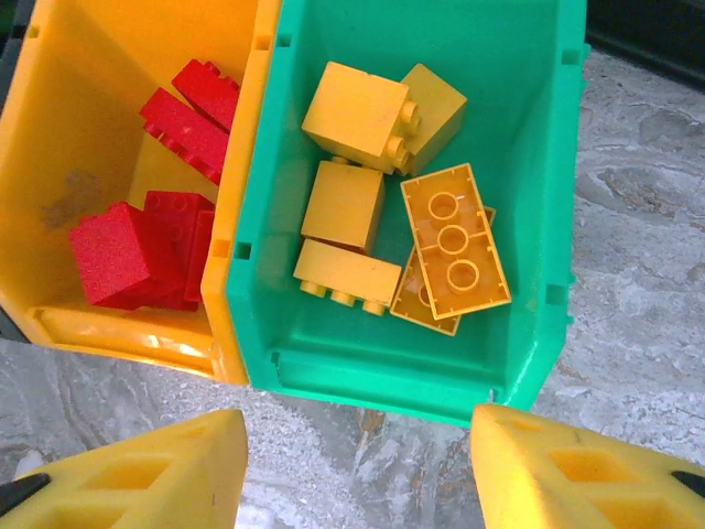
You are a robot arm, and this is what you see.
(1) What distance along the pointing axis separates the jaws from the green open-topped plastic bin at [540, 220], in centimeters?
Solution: 7.5 cm
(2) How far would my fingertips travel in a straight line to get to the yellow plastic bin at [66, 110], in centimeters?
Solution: 21.7 cm
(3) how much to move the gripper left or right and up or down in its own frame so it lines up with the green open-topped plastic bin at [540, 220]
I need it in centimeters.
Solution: 6.5 cm to the right, then 2.1 cm up
